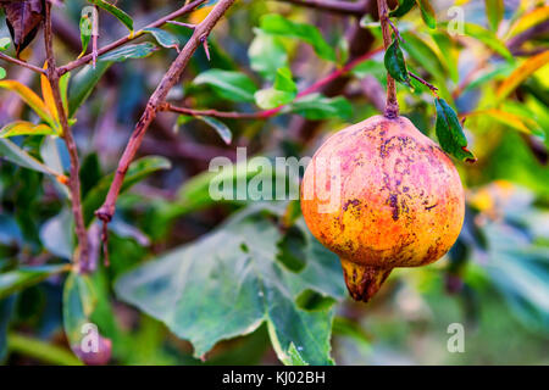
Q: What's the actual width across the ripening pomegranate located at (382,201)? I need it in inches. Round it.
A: It measures about 3 in.
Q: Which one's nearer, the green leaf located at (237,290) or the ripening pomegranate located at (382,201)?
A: It looks like the ripening pomegranate is nearer.
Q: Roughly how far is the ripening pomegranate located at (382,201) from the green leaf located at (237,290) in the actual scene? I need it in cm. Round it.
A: I get 15 cm.
